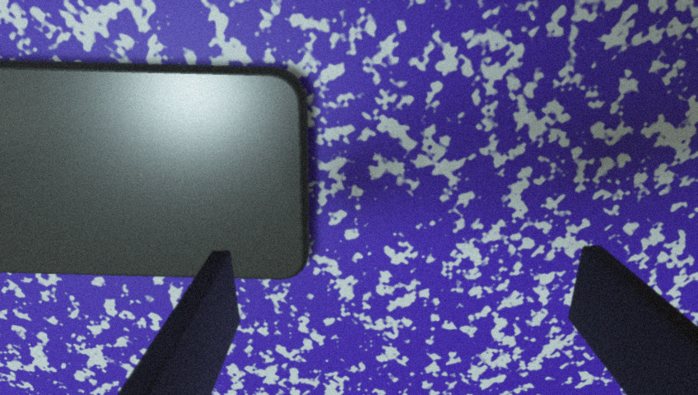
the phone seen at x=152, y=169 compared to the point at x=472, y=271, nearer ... The phone seen at x=152, y=169
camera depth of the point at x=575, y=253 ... 142 millimetres
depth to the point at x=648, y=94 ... 122 millimetres
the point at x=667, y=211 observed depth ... 136 millimetres
